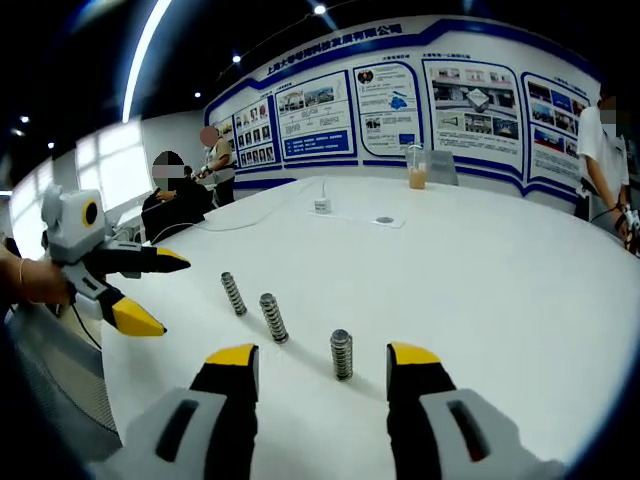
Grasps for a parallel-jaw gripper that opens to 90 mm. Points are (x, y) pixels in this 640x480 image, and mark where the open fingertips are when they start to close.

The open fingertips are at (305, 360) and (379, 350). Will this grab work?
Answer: Yes

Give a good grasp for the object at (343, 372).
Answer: [[310, 348], [378, 364]]

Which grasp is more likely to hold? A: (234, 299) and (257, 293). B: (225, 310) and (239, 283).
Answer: B

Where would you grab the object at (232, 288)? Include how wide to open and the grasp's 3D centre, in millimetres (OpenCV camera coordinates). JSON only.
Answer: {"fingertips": [[212, 297], [256, 294]], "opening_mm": 61, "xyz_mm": [-108, 58, 231]}

